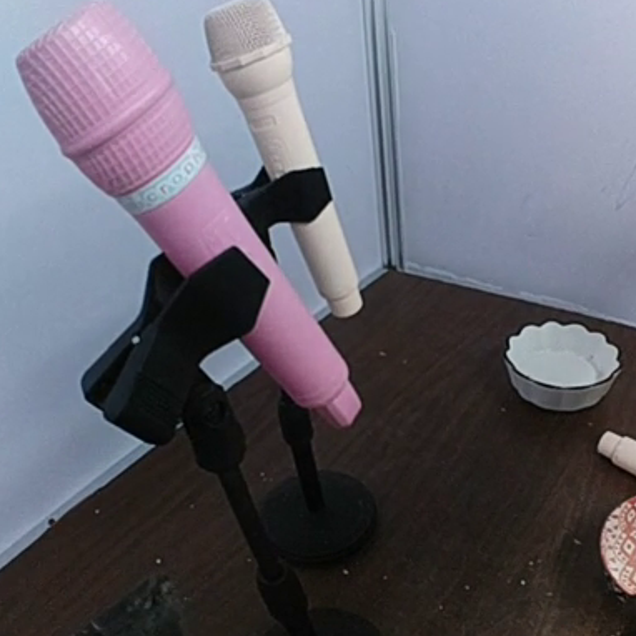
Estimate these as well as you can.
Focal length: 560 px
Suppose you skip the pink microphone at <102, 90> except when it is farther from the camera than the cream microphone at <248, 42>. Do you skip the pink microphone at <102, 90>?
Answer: Yes.
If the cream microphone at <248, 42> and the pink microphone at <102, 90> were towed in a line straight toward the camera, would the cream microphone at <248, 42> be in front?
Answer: No.
